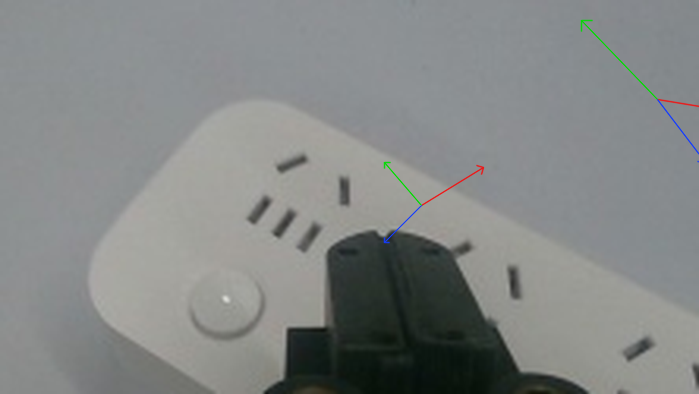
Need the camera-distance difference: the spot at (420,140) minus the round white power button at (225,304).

approx. 6.9 cm

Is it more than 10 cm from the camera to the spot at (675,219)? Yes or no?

yes

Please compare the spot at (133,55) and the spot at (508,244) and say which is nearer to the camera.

the spot at (508,244)

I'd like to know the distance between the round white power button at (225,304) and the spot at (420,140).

approx. 9.0 cm

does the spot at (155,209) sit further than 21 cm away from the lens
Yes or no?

no

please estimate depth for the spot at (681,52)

approx. 23.3 cm

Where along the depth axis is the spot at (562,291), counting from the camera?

approx. 14.5 cm

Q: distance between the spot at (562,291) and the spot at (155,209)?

approx. 8.8 cm

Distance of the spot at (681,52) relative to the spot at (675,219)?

approx. 6.6 cm

